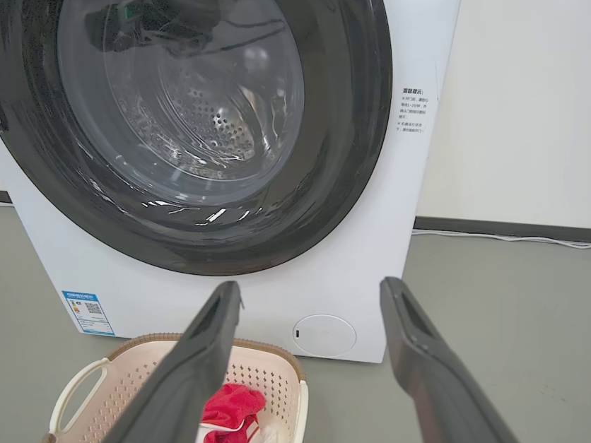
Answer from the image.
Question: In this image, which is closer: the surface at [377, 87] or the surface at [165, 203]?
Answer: The surface at [377, 87].

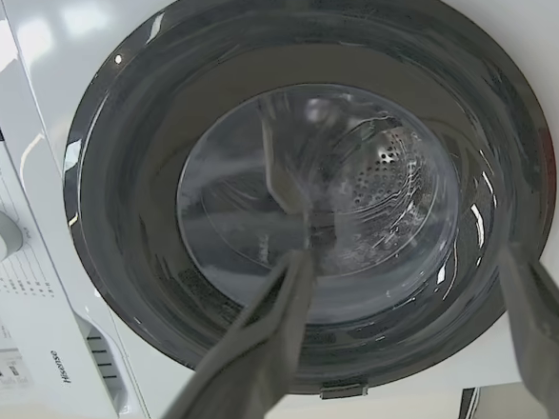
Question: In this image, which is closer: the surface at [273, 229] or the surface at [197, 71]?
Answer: The surface at [197, 71].

